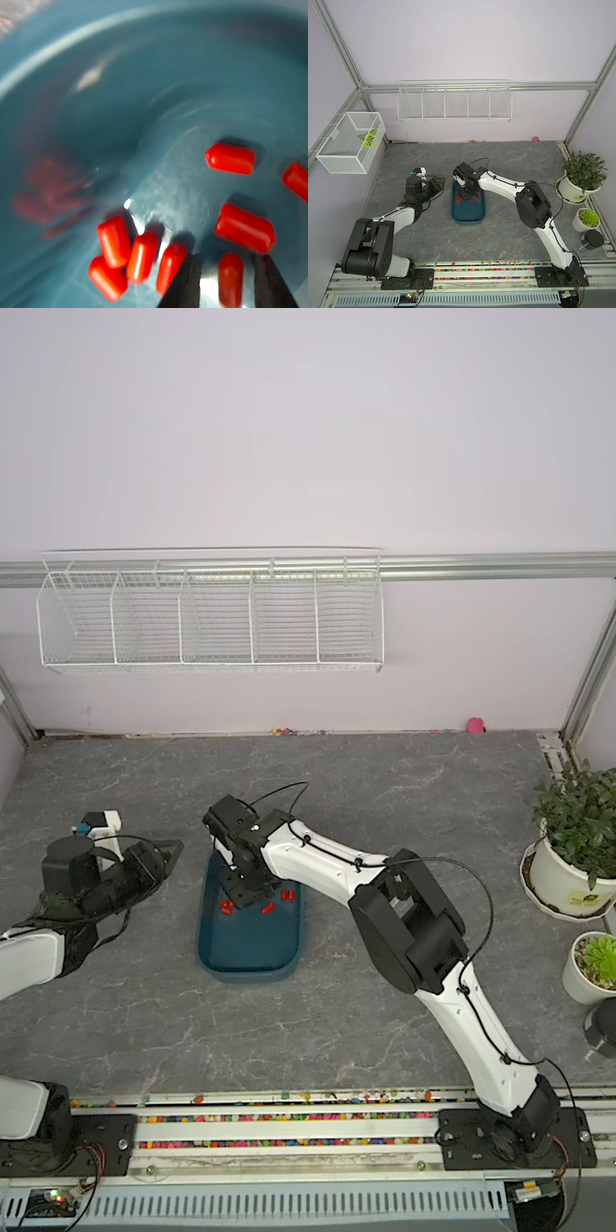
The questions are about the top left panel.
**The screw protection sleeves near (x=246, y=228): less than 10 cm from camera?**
Yes

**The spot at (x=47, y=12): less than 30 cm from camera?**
Yes

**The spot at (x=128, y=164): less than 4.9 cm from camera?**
No

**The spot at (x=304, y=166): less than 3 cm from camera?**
No

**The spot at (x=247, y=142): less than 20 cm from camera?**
Yes

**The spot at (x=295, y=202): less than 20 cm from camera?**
Yes

